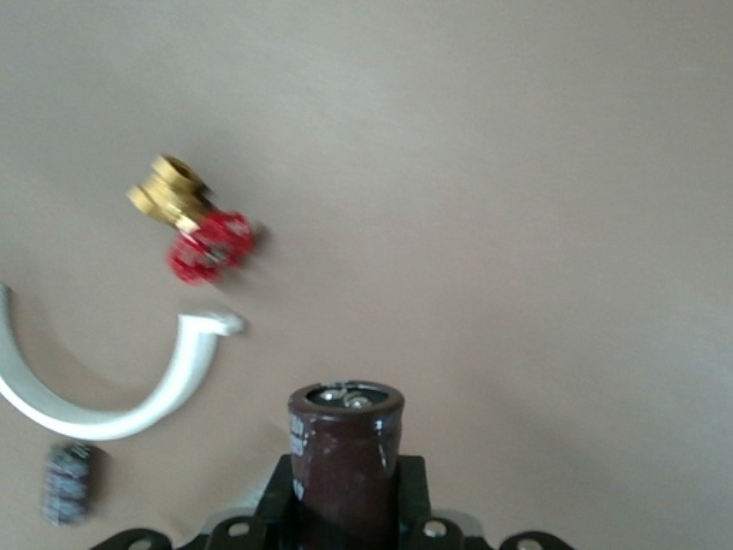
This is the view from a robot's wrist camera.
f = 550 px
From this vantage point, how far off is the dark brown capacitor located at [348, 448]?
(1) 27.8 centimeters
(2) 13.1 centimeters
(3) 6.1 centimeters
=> (2)
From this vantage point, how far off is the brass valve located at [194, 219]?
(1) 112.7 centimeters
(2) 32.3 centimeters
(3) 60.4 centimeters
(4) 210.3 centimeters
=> (2)
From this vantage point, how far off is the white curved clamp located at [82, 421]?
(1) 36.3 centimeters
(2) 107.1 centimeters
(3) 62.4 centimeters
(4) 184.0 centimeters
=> (1)
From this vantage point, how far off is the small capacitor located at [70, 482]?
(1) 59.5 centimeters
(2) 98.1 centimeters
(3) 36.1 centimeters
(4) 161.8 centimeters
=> (3)
